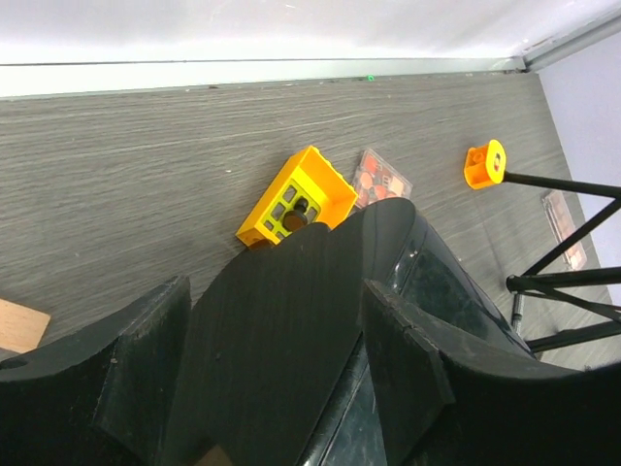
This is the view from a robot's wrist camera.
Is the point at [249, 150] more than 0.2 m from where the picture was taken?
yes

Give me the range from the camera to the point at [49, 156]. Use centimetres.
26.0 cm

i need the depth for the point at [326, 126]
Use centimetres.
42.3 cm

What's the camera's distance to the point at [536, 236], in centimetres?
65.1 cm

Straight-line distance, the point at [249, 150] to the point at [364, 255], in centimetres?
20.0 cm

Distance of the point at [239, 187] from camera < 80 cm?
yes

